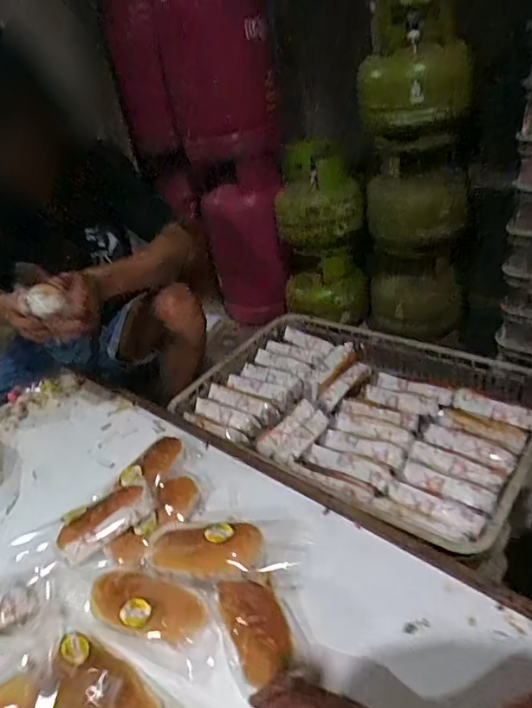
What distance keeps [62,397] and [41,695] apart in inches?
25.97

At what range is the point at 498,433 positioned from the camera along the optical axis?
0.840 meters

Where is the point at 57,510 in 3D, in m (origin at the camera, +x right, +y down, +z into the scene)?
(-0.328, 0.246, 0.799)

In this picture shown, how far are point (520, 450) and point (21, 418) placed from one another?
929 millimetres

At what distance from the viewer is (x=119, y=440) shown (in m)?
0.891

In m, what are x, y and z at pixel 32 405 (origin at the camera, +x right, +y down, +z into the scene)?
(-0.486, 0.107, 1.055)

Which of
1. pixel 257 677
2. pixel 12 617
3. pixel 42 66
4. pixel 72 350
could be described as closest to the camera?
pixel 257 677

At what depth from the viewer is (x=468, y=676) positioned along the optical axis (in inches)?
20.23

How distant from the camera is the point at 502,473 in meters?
0.785

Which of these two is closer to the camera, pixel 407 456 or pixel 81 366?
pixel 407 456

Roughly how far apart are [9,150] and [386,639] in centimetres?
103.8

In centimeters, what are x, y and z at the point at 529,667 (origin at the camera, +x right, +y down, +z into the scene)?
(26.6, 31.7, 51.2)

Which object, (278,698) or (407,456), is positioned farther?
(407,456)

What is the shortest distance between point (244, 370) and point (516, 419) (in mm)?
533

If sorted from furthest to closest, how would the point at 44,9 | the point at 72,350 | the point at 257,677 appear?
1. the point at 72,350
2. the point at 44,9
3. the point at 257,677

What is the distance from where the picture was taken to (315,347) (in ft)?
3.731

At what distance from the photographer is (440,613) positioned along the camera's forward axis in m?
0.569

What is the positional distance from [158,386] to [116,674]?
29.31 inches

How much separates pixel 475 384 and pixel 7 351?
1075 mm

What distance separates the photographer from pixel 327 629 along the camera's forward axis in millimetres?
561

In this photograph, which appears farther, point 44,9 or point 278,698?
point 44,9

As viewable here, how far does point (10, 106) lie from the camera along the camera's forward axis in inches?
35.86

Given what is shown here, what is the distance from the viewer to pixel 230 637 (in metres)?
0.555
